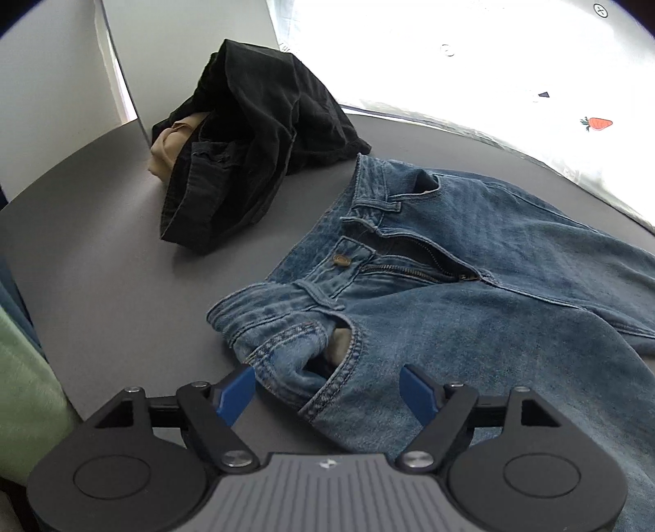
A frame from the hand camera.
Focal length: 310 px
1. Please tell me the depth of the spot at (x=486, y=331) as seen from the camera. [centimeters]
The camera is 21.2 cm from the spot at (x=486, y=331).
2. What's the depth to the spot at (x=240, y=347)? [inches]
About 7.9 in.
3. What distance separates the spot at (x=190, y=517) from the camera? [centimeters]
Estimated at 3.9 cm.
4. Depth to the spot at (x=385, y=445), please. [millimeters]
I'd say 157 mm.
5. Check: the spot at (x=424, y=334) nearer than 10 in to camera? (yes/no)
yes
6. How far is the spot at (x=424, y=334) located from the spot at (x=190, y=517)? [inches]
Roughly 7.7 in in a straight line.
